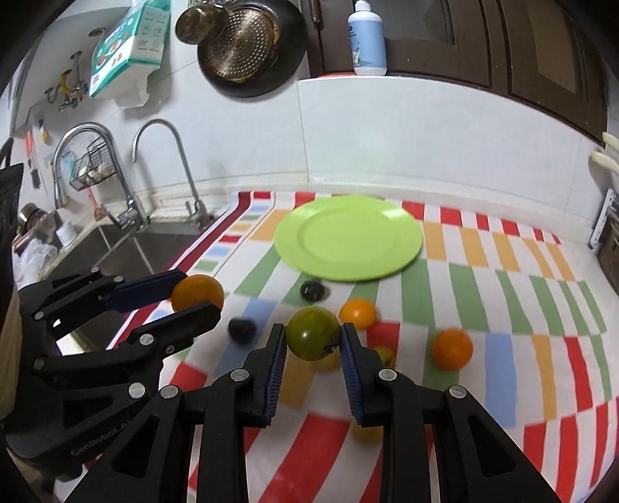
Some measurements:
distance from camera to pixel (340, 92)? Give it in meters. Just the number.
0.324

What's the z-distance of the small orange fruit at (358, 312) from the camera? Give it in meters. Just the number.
0.223

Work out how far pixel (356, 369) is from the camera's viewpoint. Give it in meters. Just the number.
0.078

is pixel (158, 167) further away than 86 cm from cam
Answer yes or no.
no

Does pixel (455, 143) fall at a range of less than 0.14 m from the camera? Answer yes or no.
no

